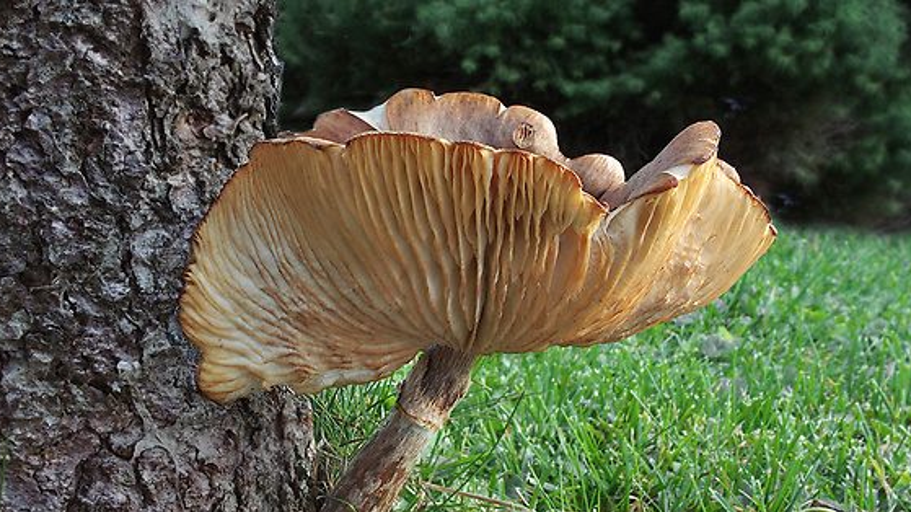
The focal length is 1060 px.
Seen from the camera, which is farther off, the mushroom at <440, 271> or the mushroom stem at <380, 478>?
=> The mushroom stem.
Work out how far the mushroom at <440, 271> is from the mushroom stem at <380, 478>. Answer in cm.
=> ~6.7 cm.
